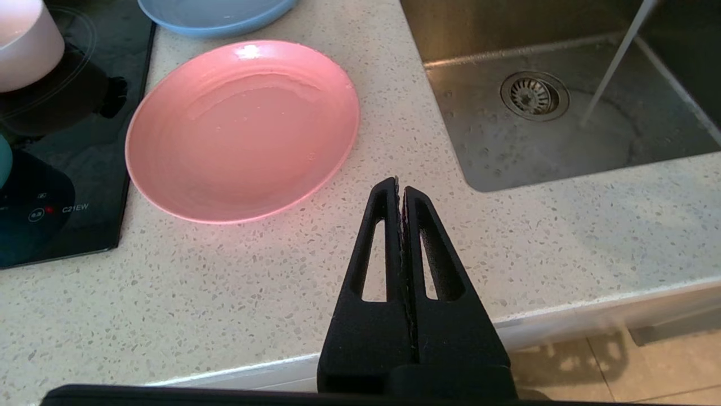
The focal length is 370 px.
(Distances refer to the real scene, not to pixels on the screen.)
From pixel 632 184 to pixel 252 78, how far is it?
36.3 cm

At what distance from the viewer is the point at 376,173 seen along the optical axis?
1.054 feet

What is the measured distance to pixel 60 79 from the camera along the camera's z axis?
0.388m

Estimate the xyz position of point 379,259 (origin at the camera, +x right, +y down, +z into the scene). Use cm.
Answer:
(1.4, 4.0, 27.9)

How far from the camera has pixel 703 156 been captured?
1.044 feet

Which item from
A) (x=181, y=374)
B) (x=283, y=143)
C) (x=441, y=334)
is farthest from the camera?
(x=283, y=143)

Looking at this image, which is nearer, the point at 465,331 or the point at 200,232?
the point at 465,331

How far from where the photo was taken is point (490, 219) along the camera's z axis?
29.7 cm

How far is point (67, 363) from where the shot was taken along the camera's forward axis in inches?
10.11

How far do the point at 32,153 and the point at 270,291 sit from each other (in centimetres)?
27.3

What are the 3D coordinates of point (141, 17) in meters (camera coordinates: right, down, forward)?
(-0.264, -0.227, 0.436)

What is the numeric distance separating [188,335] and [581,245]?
0.303 metres

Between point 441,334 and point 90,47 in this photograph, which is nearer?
point 441,334

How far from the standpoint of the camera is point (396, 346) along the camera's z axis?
3.05 inches

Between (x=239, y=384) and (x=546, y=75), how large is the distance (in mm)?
710

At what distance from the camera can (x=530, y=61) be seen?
0.701 meters

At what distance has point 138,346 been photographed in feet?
0.854

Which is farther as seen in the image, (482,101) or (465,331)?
(482,101)

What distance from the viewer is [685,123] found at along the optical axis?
605 millimetres

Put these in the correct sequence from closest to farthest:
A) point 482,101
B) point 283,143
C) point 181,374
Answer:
point 181,374 → point 283,143 → point 482,101

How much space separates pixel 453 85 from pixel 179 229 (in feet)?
1.821

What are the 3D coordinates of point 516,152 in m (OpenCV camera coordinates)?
(0.251, -0.088, 0.593)

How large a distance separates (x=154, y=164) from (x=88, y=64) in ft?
0.609
